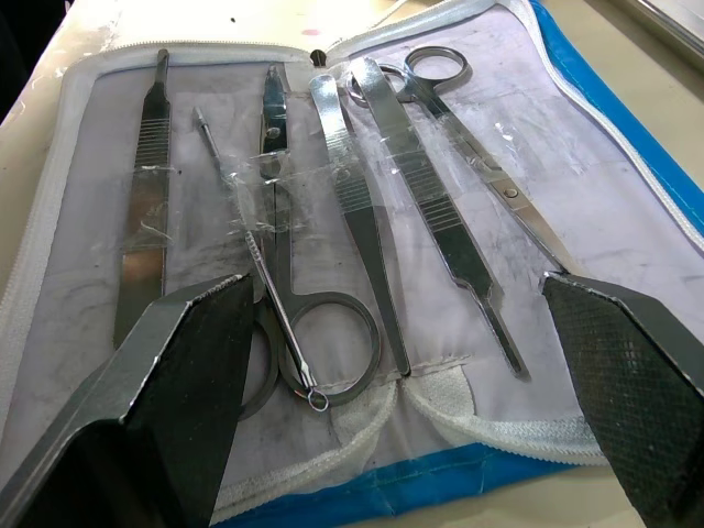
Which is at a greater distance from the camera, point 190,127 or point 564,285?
Point 190,127

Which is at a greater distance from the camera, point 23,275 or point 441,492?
Point 23,275

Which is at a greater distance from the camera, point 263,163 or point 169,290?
Point 263,163

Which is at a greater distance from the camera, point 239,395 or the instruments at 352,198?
The instruments at 352,198

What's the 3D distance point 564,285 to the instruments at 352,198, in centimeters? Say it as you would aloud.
Five centimetres

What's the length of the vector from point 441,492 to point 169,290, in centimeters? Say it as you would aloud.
Seven centimetres

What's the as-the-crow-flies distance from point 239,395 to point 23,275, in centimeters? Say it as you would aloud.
Seven centimetres

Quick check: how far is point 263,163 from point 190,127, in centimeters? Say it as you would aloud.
Three centimetres

